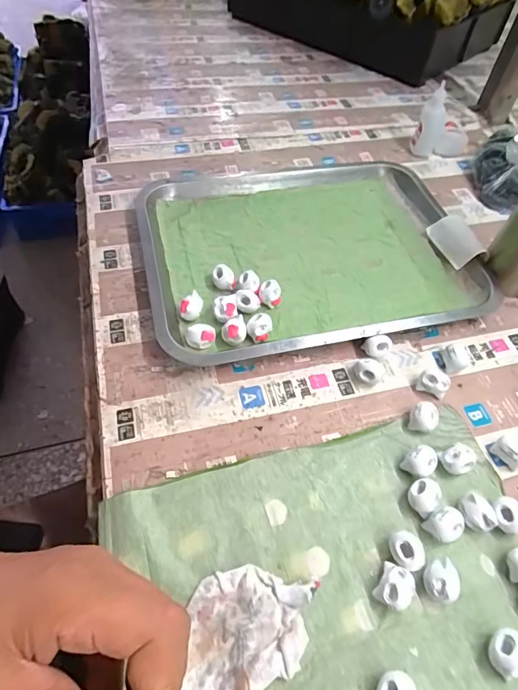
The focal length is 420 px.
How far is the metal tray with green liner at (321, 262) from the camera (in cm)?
46.3
